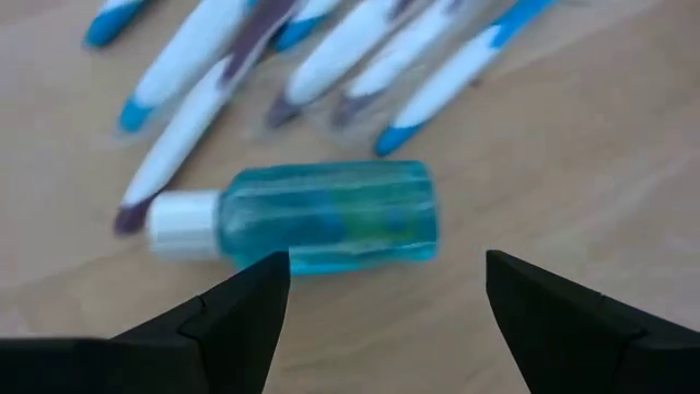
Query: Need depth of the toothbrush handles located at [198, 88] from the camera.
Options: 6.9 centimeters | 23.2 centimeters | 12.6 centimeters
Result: 12.6 centimeters
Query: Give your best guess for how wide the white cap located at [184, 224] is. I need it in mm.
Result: 22 millimeters.
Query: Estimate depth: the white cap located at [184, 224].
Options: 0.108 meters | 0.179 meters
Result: 0.108 meters
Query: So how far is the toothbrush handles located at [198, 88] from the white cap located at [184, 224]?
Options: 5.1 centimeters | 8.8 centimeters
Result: 5.1 centimeters
